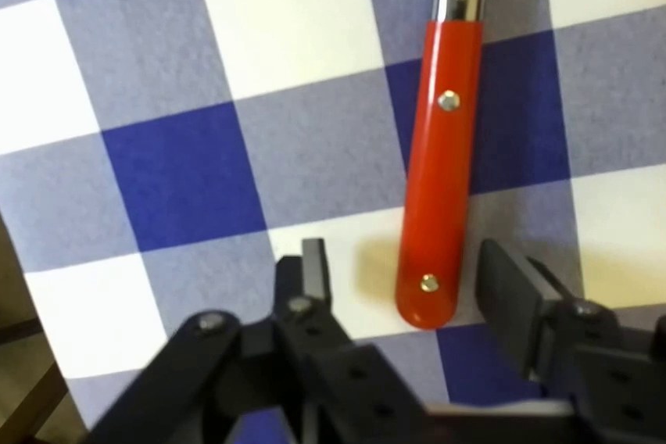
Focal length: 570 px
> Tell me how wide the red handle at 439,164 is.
0.7 inches
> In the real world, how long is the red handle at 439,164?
3.5 inches
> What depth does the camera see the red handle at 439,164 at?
6.1 inches
